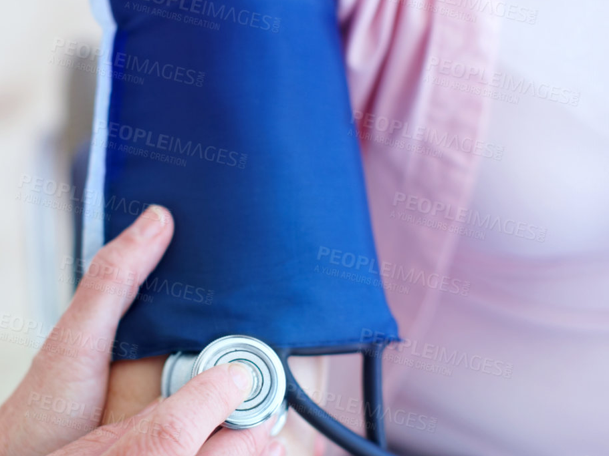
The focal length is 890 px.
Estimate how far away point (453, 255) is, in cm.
38.2
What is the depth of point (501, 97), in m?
0.34
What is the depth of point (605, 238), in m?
0.34
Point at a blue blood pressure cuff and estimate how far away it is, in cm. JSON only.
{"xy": [232, 161], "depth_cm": 32.0}
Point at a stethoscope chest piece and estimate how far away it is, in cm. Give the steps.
Location: (257, 364)
Edge pixels: (170, 356), (285, 396)
Apparent size = √((285 − 170)² + (396 − 356)²) = 122 px
Actual size ≈ 4.3 cm
Depth = focal length × actual size ÷ apparent size = 890 × 4.3 ÷ 122 = 31.4 cm
